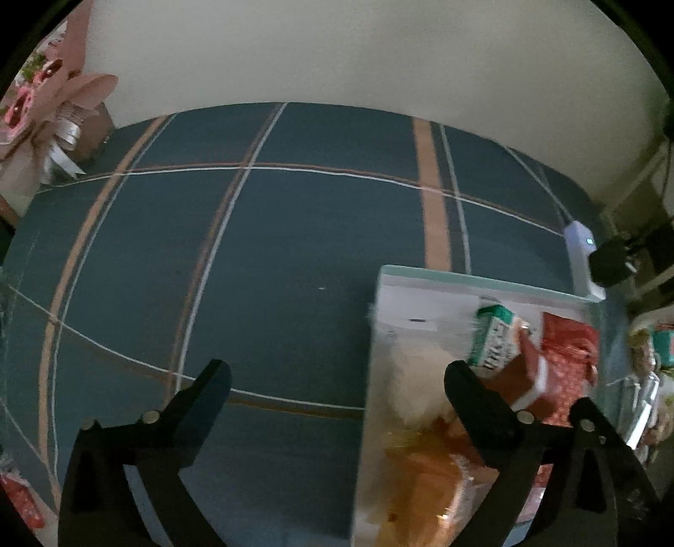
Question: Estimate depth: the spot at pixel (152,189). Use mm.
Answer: About 241 millimetres

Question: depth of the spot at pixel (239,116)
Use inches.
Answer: About 11.6 inches

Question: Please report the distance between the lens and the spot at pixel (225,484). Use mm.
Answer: About 143 millimetres

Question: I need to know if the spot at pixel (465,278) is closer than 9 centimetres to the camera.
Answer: Nope

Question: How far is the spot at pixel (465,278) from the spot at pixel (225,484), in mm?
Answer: About 253 millimetres

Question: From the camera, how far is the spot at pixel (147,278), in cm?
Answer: About 20.1 centimetres

